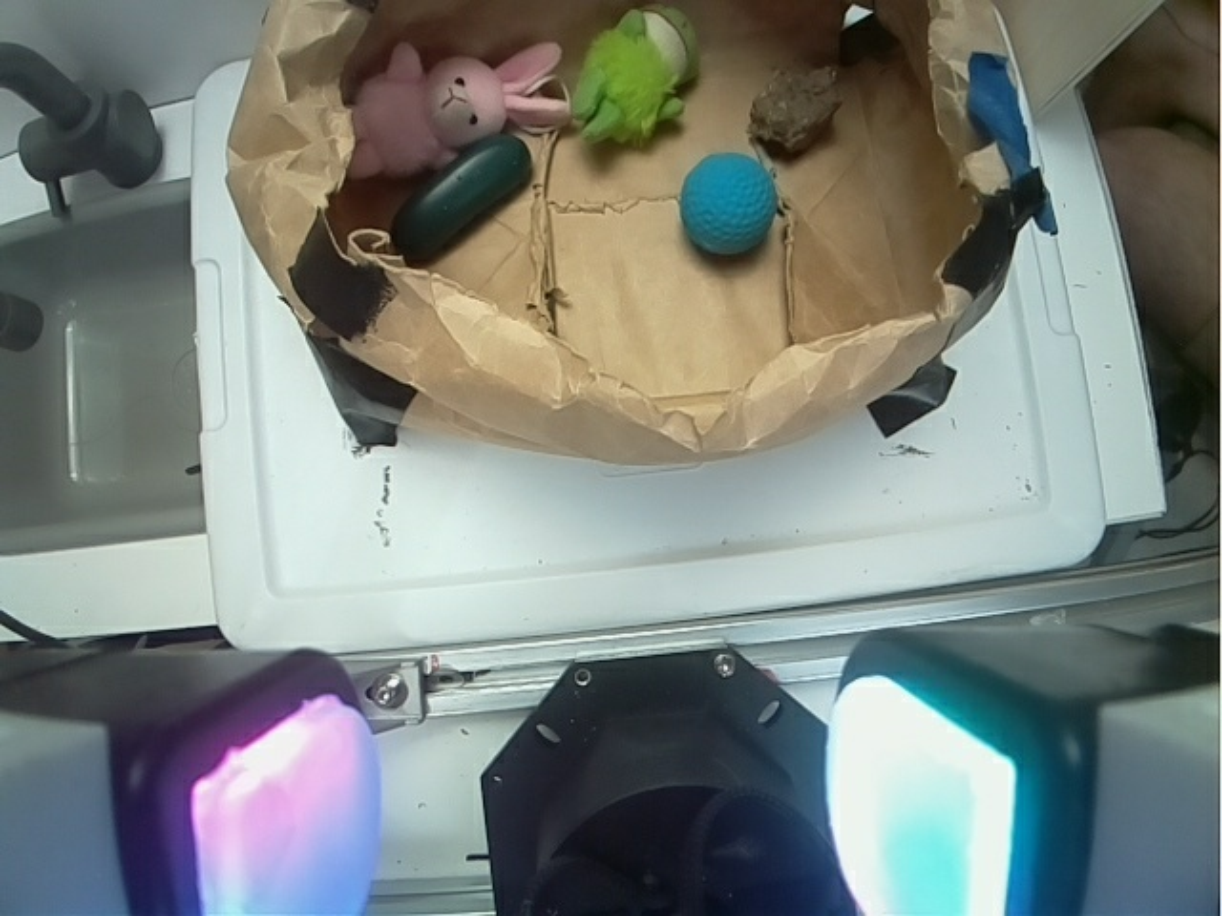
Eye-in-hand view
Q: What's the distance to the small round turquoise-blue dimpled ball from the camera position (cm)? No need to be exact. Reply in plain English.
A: The picture puts the small round turquoise-blue dimpled ball at a depth of 24 cm.
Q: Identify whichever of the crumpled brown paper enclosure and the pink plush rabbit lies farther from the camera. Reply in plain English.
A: Of the crumpled brown paper enclosure and the pink plush rabbit, the one sitting further away is the pink plush rabbit.
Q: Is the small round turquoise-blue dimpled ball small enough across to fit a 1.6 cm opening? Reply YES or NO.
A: NO.
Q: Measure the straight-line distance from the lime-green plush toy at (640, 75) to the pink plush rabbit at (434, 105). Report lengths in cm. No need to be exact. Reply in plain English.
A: Measured in 3D, the distance from the lime-green plush toy to the pink plush rabbit is 9 cm.
